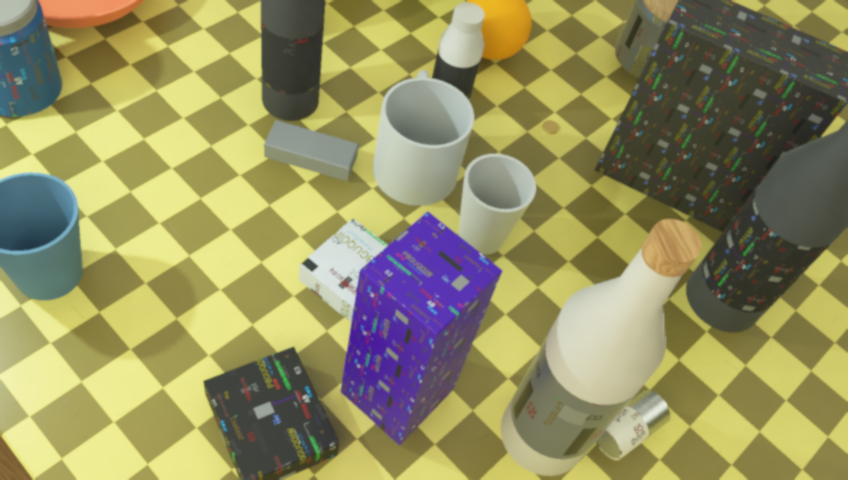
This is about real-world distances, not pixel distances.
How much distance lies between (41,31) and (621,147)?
56.9cm

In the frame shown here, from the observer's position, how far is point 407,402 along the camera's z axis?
0.662 metres

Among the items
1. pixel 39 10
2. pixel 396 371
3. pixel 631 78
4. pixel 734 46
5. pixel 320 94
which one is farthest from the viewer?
pixel 631 78

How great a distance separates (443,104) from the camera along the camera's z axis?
864 millimetres

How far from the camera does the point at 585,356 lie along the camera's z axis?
0.578 m

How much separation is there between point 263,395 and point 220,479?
0.073 metres

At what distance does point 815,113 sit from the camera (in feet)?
2.477

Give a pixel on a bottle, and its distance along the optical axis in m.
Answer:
(461,49), 0.865 m

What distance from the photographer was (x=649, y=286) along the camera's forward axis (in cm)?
52.5

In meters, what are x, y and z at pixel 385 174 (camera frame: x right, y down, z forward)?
(-0.038, -0.064, 0.852)

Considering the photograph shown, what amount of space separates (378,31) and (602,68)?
265mm

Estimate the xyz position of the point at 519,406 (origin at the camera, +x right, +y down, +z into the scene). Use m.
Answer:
(0.076, 0.132, 0.692)

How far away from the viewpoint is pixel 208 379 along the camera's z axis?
70.6 centimetres

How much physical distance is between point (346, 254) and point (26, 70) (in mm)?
346

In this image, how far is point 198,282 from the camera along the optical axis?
2.581 ft

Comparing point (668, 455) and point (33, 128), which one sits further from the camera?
point (33, 128)

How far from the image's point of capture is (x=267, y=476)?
0.674 m

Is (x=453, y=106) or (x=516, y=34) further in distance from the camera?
(x=516, y=34)
